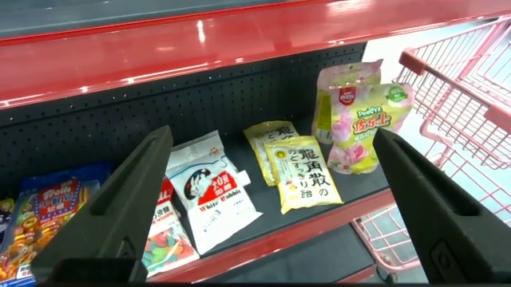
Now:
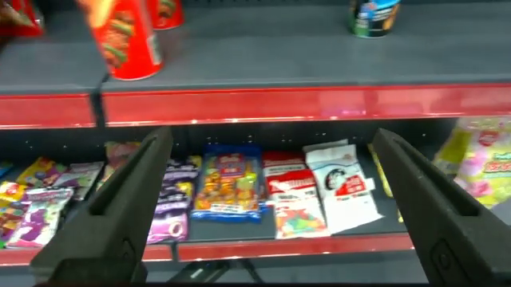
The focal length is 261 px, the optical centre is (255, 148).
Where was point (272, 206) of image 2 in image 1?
hidden
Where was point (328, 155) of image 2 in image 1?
[189, 154]
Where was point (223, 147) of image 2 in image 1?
[48, 176]
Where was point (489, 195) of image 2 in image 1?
[366, 158]
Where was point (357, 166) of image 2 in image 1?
[225, 159]
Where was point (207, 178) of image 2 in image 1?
[17, 228]
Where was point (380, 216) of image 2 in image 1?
[259, 214]
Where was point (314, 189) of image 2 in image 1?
[169, 203]
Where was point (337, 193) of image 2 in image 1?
[201, 200]
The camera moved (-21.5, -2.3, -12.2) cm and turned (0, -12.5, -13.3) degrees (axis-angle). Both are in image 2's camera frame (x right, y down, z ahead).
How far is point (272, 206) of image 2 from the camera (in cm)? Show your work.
Same point in image 1: hidden, so can't triangulate
Depth ~ 64.2 cm
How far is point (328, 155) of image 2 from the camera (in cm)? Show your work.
Same point in image 1: (189, 154)
Lens distortion: small
Corrected for the turn = (189, 154) rotated by (0, 12.5, 13.3) degrees = (247, 145)
Shift in x = 247 - 328 = -81 px
Pixels from centre = 247 - 255 = -8 px
Depth = (focal length * move right - pixels from centre * move ahead) / shift = (261 * (-21.5) - (-8) * (-12.2)) / (-81) = (-5611.5 - 97.6) / (-81) = -5709.1 / (-81) = 70.5 cm
